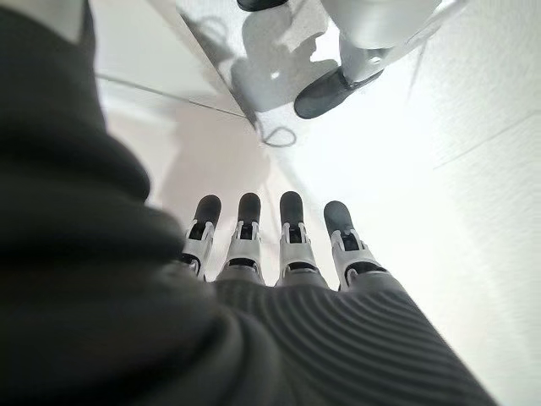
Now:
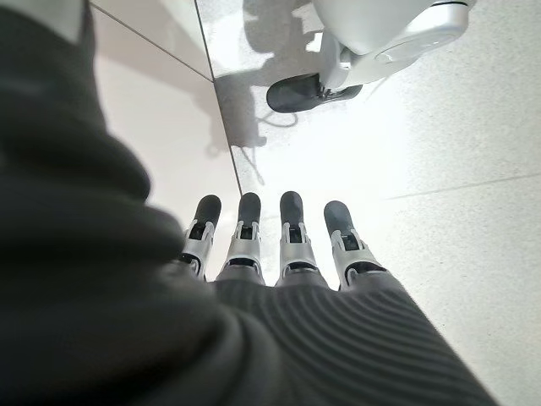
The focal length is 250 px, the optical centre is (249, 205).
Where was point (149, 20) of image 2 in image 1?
[194, 89]
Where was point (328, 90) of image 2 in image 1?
[355, 83]
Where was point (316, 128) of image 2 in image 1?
[354, 118]
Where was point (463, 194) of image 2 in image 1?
[532, 123]
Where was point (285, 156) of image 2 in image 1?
[332, 155]
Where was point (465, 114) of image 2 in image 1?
[501, 46]
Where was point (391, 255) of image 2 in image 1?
[482, 212]
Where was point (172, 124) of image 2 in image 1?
[242, 168]
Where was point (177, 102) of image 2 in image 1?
[236, 147]
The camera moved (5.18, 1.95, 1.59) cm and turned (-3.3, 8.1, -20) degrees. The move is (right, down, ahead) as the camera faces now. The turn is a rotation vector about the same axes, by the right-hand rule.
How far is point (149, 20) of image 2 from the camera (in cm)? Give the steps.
Same point in image 1: (194, 89)
Lens distortion: small
Corrected for the turn = (194, 89) rotated by (3.3, -8.1, 20) degrees = (203, 48)
Parallax in x = 203 - 149 = 54 px
Pixels from centre = 203 - 249 = -46 px
Depth = (focal length · move right - pixels from centre · move ahead) / parallax = (250 · 5.18 - (-46) · 1.59) / 54 = (1295 - (-73.14)) / 54 = 1368.14 / 54 = 25.3 cm
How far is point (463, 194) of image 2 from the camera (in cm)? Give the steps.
Same point in image 1: (532, 123)
Lens distortion: too large to triangulate
Estimated depth ≈ 45.6 cm
